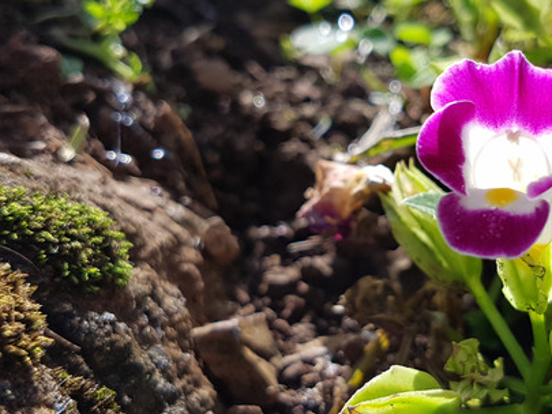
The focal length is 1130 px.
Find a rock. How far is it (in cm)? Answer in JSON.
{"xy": [235, 361], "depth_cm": 16.4}
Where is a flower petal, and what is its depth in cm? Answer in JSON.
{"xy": [515, 93], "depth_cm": 13.5}
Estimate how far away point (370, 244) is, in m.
0.189
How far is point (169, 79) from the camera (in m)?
0.207
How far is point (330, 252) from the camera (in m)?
0.191
